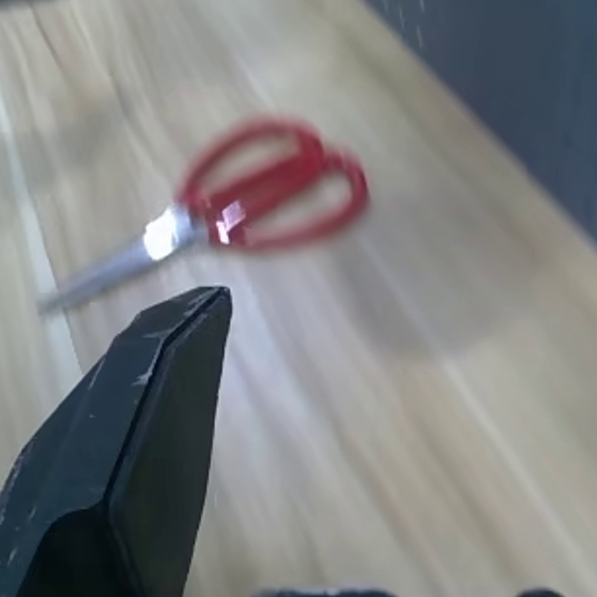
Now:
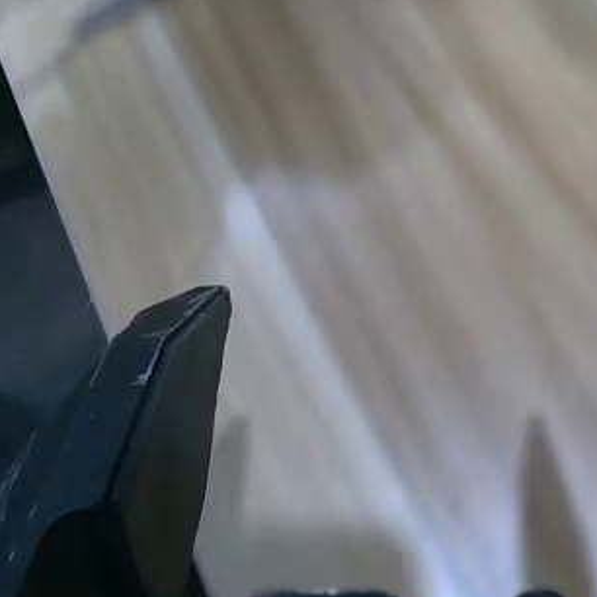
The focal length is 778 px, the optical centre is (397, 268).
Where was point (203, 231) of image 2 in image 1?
hidden
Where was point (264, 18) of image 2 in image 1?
hidden
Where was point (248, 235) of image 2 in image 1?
hidden
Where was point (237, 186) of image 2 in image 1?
hidden
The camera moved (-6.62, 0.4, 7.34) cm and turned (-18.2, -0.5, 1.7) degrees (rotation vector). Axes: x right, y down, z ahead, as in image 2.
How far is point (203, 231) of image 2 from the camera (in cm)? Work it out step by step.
In image 1: hidden, so can't triangulate
Depth ≈ 22.4 cm
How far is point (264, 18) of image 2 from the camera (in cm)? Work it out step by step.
In image 1: hidden, so can't triangulate
Depth ≈ 26.0 cm
